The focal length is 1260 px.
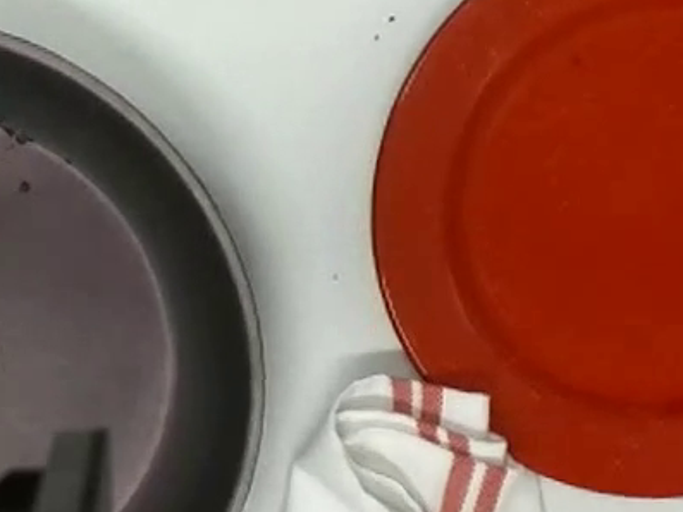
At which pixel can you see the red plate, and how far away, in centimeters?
(676, 201), 58.9 centimeters

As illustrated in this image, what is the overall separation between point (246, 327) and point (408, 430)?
109 mm

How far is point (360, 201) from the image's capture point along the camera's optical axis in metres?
0.58

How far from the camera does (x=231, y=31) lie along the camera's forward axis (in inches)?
22.48

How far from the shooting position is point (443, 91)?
1.843ft

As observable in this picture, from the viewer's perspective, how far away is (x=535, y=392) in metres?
0.58

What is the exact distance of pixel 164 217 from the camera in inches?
21.52

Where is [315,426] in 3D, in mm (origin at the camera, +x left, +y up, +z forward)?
(13, -81, 593)

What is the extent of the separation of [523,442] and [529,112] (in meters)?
0.15

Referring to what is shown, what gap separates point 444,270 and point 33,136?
0.19 metres

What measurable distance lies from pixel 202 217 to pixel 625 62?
203 mm

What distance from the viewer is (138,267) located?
1.888 ft

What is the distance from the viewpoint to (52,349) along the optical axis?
0.58 metres

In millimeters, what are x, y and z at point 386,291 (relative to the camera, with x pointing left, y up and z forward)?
(-19, -16, 570)

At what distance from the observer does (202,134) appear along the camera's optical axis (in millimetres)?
575
